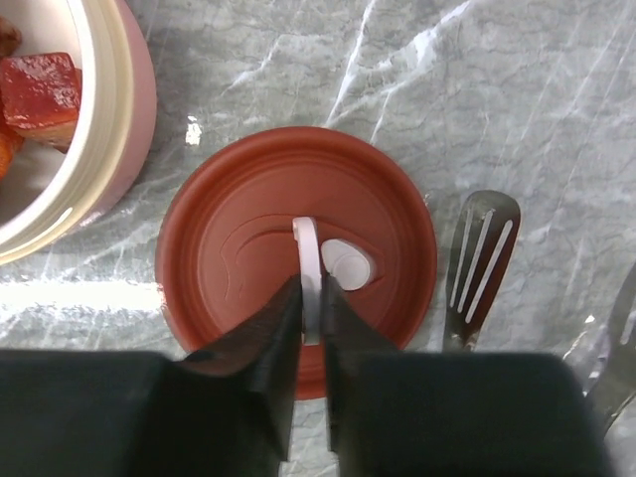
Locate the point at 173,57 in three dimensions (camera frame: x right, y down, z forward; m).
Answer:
(-0.059, -0.070, 0.151)

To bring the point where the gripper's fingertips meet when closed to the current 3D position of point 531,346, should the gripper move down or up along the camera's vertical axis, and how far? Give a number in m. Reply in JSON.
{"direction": "down", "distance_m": 0.039}

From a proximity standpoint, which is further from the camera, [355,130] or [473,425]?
[355,130]

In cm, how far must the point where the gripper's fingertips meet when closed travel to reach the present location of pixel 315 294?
1.0

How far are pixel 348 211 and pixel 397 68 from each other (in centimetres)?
6.6

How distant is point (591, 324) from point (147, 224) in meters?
0.226

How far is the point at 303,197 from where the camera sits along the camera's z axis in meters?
0.152

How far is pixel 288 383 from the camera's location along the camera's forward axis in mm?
101

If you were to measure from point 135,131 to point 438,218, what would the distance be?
12.9 centimetres

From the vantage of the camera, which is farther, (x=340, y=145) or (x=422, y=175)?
(x=422, y=175)

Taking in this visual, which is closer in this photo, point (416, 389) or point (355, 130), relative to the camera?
point (416, 389)

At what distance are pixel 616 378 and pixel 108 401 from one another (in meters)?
0.265

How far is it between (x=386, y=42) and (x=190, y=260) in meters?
0.119

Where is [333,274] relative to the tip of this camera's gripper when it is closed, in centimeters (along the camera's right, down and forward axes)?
(0.8, -0.3, 0.5)

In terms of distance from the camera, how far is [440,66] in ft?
0.550

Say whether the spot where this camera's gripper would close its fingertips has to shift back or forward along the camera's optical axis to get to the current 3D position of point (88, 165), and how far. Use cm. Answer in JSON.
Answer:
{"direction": "back", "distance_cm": 4.3}

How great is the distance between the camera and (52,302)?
0.530 feet

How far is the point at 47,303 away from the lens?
0.529 feet

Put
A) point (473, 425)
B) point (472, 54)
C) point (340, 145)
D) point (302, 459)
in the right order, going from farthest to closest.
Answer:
point (302, 459) → point (472, 54) → point (340, 145) → point (473, 425)

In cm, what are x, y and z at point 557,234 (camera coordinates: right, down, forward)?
(11.5, -0.1, 19.2)

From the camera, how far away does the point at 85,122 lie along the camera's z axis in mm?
100

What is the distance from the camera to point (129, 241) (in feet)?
0.530

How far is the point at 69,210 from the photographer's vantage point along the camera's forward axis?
0.110 meters

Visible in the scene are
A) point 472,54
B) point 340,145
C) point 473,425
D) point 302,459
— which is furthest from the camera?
point 302,459

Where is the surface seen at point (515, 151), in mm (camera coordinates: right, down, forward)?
(88, -39, 180)

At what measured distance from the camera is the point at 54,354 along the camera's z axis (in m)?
0.034

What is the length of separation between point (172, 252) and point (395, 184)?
0.089 m
